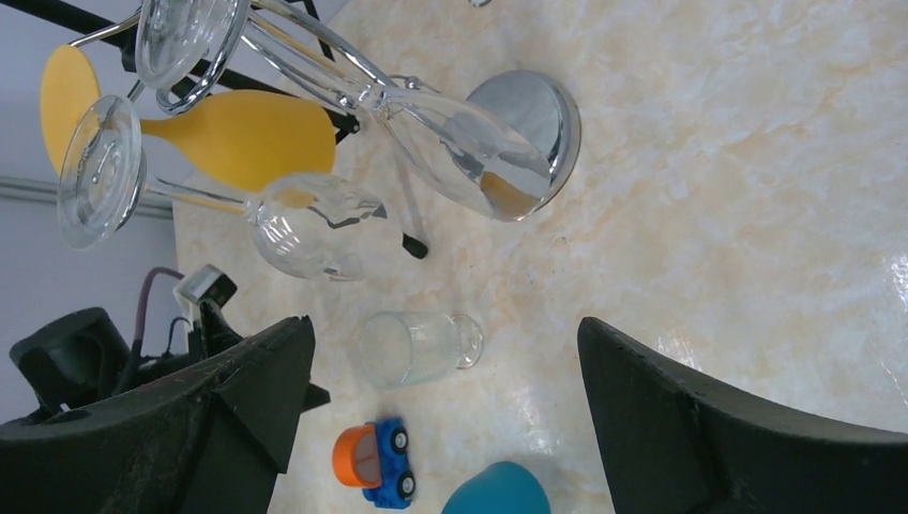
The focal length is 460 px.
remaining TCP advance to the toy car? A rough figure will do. approximately 0.07 metres
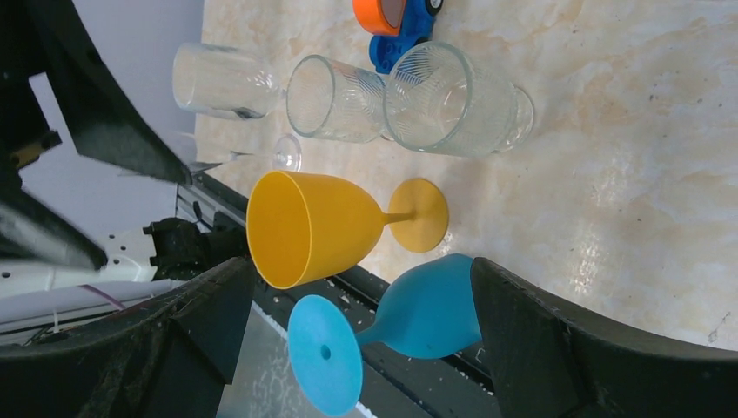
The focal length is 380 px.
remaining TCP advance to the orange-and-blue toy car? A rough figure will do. approximately 0.27 metres
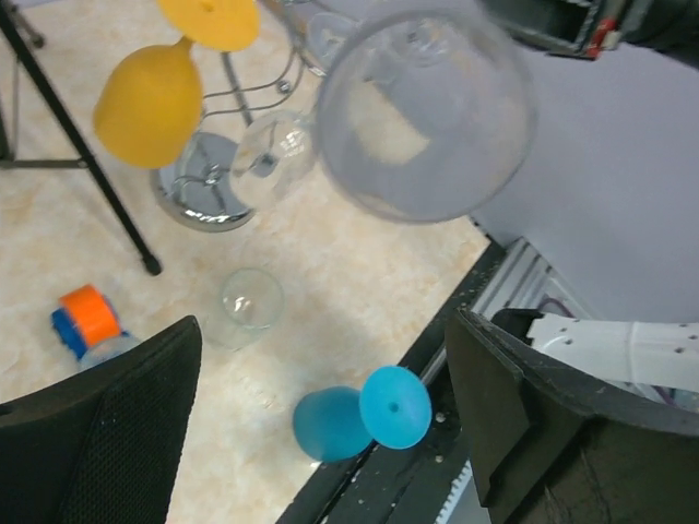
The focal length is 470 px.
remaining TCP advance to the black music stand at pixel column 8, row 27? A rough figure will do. approximately 0.28 metres
